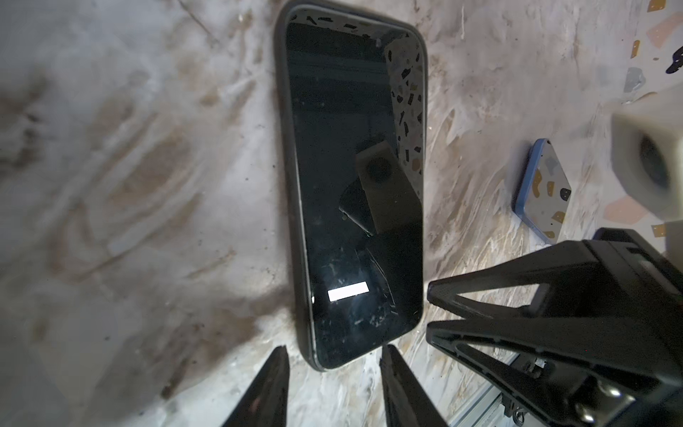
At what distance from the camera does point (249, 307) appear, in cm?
10.3 centimeters
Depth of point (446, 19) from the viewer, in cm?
14.0 centimeters
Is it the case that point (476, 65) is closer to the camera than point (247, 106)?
no
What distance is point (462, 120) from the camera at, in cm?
16.5 centimeters
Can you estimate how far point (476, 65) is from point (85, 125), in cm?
20.7 centimeters
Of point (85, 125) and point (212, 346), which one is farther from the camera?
point (212, 346)
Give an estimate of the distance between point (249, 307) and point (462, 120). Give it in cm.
17.1 centimeters
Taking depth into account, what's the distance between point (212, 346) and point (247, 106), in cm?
8.9 centimeters
